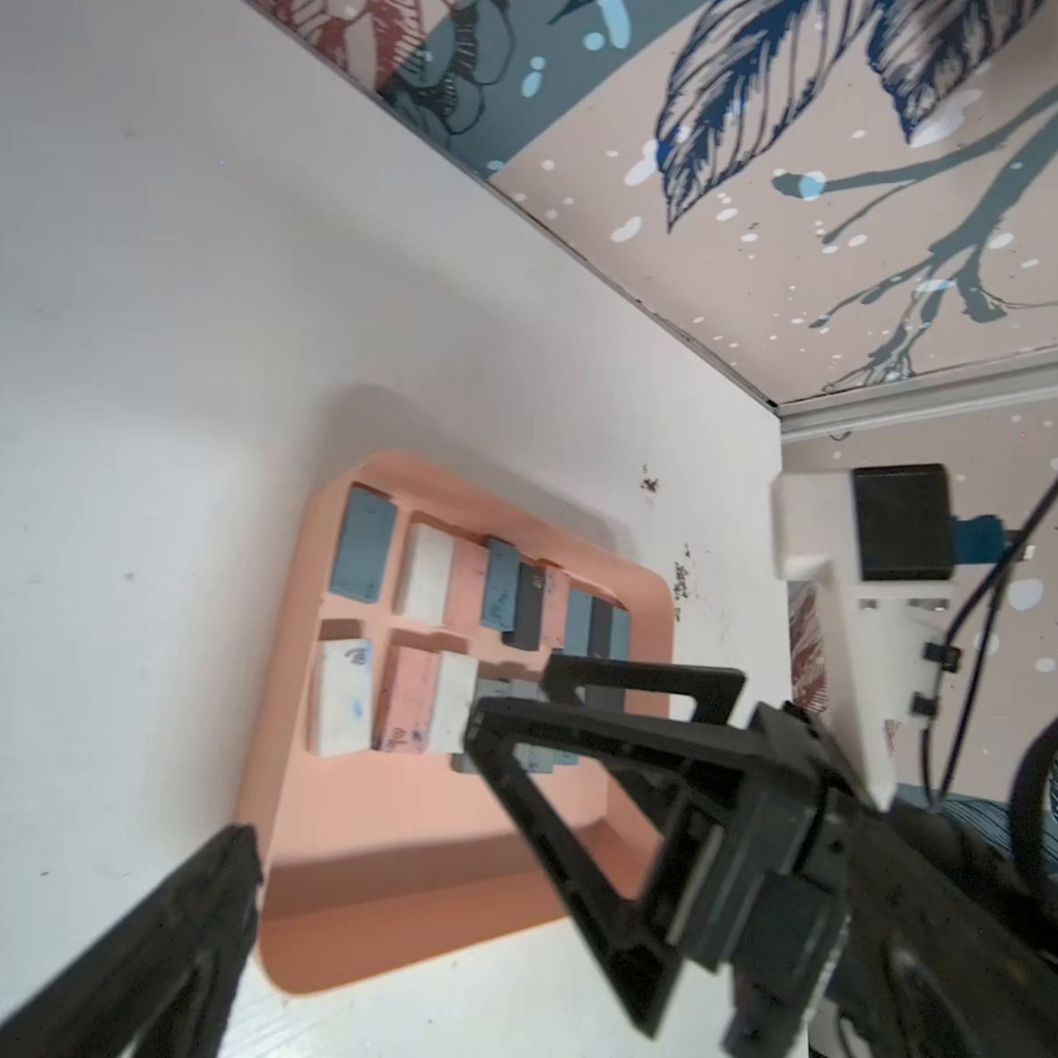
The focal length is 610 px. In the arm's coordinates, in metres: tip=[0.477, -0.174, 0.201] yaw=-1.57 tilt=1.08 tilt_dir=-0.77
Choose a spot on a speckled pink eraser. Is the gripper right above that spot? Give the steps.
Speckled pink eraser: pixel (404, 715)
Where the gripper would land: (123, 746)
Error right in the picture: about 0.108 m
Error up in the picture: about 0.002 m
Picture right, in the arm's axes = (cos(yaw), sin(yaw)) = (cos(-1.57), sin(-1.57)) = (0.001, -1.000)
Picture up, in the arm's axes = (-sin(yaw), cos(yaw)) = (1.000, 0.001)
Move = error right * picture right + error up * picture up = 0.108 * (0.001, -1.000) + 0.002 * (1.000, 0.001) = (0.002, -0.108) m
Goal = tip + move = (0.477, -0.174) + (0.002, -0.108) = (0.479, -0.282) m
Distance to move = sqrt(0.002^2 + (-0.108)^2) = 0.108 m
Lined up (within 0.02 m)? 0.108 >= 0.02, so no
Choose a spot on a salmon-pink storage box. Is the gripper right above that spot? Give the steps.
Salmon-pink storage box: pixel (404, 872)
Where the gripper would land: (123, 746)
Error right in the picture: about 0.122 m
Error up in the picture: about -0.066 m
Picture right, in the arm's axes = (cos(yaw), sin(yaw)) = (cos(-1.57), sin(-1.57)) = (0.001, -1.000)
Picture up, in the arm's axes = (-sin(yaw), cos(yaw)) = (1.000, 0.001)
Move = error right * picture right + error up * picture up = 0.122 * (0.001, -1.000) + (-0.066) * (1.000, 0.001) = (-0.066, -0.122) m
Goal = tip + move = (0.477, -0.174) + (-0.066, -0.122) = (0.411, -0.296) m
Distance to move = sqrt((-0.066)^2 + (-0.122)^2) = 0.139 m
Lined up (within 0.02 m)? 0.139 >= 0.02, so no
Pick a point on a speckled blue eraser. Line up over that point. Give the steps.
Speckled blue eraser: pixel (368, 522)
Where the gripper would land: (123, 746)
Error right in the picture: about 0.080 m
Error up in the picture: about 0.083 m
Picture right, in the arm's axes = (cos(yaw), sin(yaw)) = (cos(-1.57), sin(-1.57)) = (0.001, -1.000)
Picture up, in the arm's axes = (-sin(yaw), cos(yaw)) = (1.000, 0.001)
Move = error right * picture right + error up * picture up = 0.080 * (0.001, -1.000) + 0.083 * (1.000, 0.001) = (0.083, -0.080) m
Goal = tip + move = (0.477, -0.174) + (0.083, -0.080) = (0.560, -0.254) m
Distance to move = sqrt(0.083^2 + (-0.080)^2) = 0.115 m
Lined up before moving (within 0.02 m)? 0.115 >= 0.02, so no
